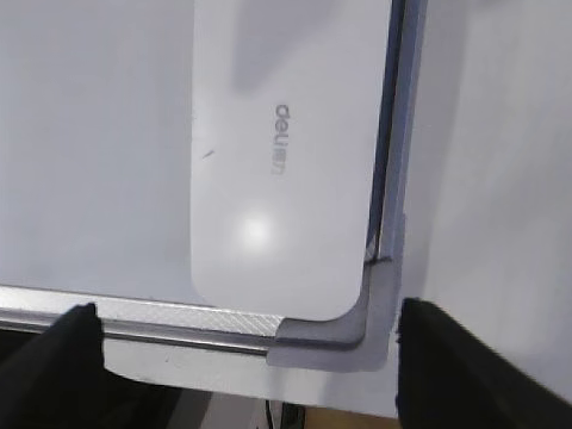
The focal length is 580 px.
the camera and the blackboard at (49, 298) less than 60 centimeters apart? yep
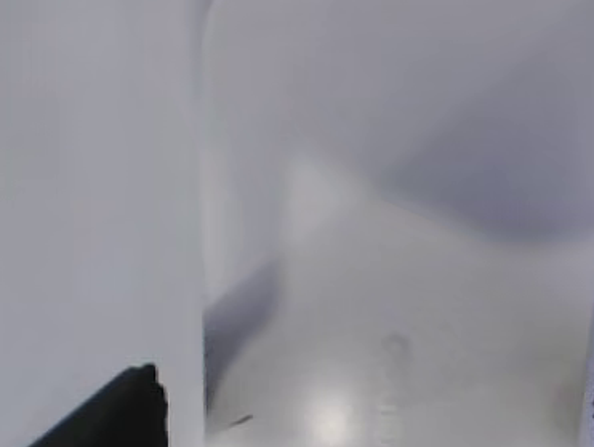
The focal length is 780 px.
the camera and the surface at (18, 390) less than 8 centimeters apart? nope
